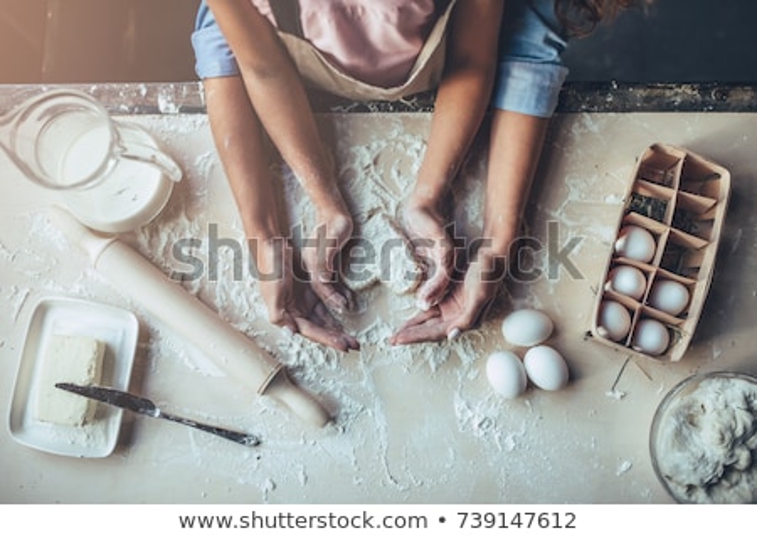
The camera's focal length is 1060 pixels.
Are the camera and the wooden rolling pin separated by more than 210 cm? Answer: no
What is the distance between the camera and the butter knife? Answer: around 116.0 cm
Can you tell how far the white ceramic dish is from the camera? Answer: around 116.9 cm
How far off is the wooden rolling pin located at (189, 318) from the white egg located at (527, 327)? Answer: around 36.9 cm
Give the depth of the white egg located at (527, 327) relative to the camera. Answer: around 115.1 cm
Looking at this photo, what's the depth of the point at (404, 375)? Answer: around 117.1 cm
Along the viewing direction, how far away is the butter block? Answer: around 115.8 cm
